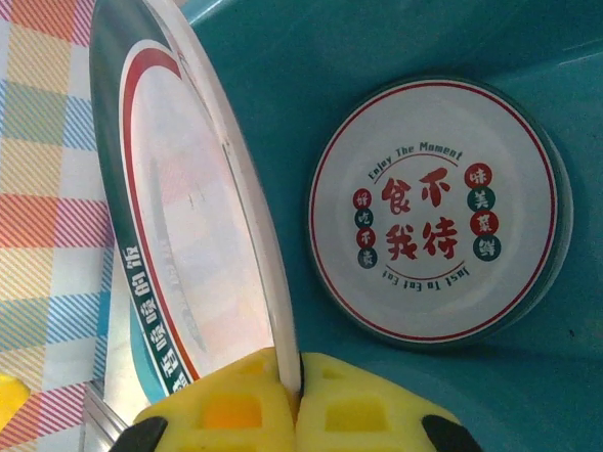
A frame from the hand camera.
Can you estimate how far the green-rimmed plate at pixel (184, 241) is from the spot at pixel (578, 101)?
Estimated: 0.244 meters.
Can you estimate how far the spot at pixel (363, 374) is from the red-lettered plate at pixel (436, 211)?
Estimated: 0.209 meters.
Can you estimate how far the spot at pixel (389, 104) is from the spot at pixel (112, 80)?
Estimated: 0.188 meters.
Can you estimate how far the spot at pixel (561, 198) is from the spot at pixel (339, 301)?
Estimated: 0.158 meters.
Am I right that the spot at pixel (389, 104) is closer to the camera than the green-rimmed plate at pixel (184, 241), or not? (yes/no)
no
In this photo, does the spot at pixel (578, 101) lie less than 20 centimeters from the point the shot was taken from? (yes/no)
no
